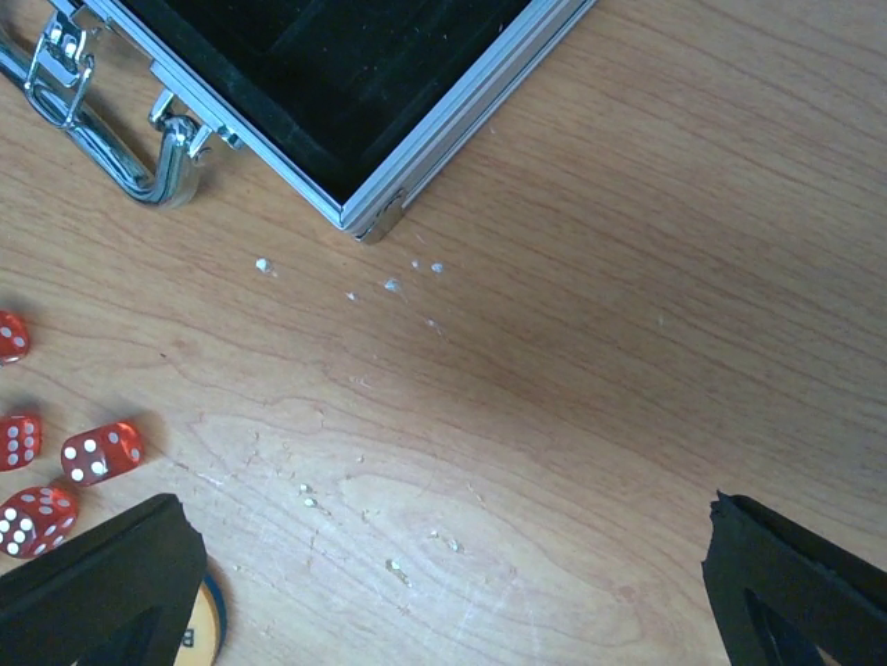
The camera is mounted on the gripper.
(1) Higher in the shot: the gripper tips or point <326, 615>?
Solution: the gripper tips
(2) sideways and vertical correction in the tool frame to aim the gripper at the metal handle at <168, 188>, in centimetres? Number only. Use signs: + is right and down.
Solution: -8.3, -4.2
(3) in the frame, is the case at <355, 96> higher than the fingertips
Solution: yes
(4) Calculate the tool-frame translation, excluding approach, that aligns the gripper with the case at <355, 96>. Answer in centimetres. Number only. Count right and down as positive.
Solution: -3.0, -6.5
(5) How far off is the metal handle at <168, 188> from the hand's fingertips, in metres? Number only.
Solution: 0.127
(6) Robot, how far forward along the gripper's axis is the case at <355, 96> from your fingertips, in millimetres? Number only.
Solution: 104
